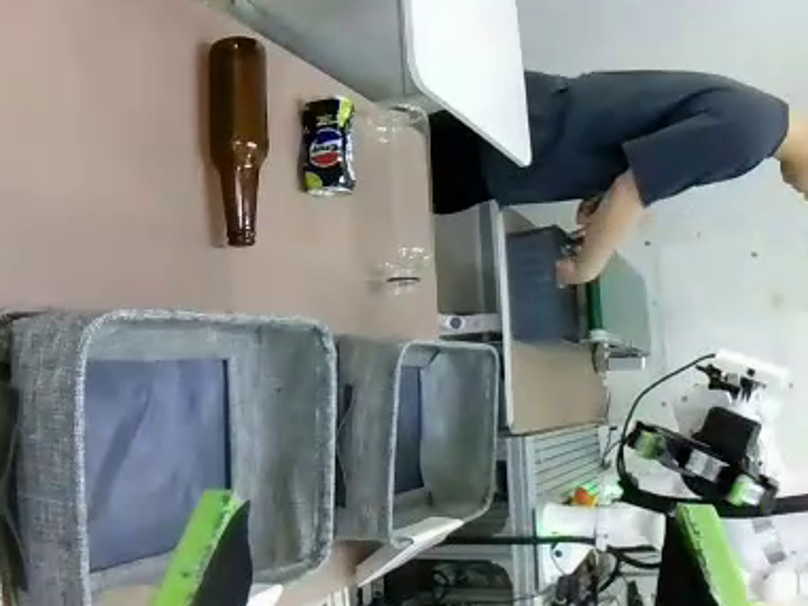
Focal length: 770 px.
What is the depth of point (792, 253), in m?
3.09
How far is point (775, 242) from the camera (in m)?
3.12
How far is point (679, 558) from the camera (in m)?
0.13
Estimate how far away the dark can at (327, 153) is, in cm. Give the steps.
Real size ~ 10.3 cm
Edges: (326, 100), (329, 193)
Apparent size = sqrt((329 - 326)**2 + (193 - 100)**2) = 93 px
Depth = focal length * real size / apparent size = 770 * 10.3 / 93 = 85.3 cm
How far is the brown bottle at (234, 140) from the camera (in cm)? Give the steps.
Real size ~ 5.2 cm
Edges: (211, 140), (268, 140)
Apparent size = 268 - 211 = 57 px
Depth = focal length * real size / apparent size = 770 * 5.2 / 57 = 70.2 cm
